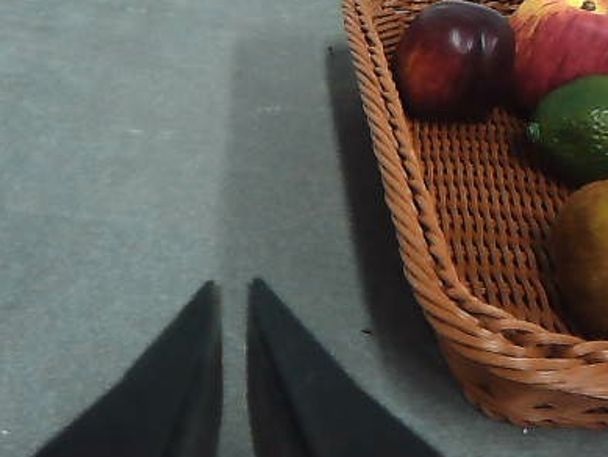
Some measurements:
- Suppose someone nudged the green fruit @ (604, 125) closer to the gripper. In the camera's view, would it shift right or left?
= left
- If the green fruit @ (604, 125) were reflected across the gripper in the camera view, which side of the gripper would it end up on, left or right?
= left
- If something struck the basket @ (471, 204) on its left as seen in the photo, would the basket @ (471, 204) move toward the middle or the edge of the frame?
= the edge
